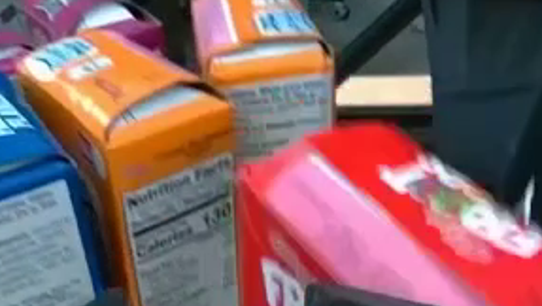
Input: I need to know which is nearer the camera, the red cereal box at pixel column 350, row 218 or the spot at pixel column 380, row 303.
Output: The spot at pixel column 380, row 303
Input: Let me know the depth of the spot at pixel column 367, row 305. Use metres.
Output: 0.085 metres
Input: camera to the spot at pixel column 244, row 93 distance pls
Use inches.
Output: 7.4 inches
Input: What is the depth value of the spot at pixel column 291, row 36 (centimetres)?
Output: 19.6 centimetres
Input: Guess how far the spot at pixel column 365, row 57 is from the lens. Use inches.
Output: 24.9 inches
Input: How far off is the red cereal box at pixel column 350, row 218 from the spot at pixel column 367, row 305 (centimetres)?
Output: 3.4 centimetres
